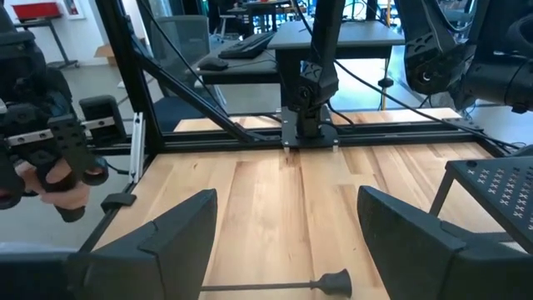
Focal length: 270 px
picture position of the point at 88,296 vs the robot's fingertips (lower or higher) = Lower.
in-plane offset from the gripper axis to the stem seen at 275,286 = Right: 0.3cm, down: 22.5cm.
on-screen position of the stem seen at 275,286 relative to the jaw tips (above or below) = Below.
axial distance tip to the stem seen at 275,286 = 16.4cm.
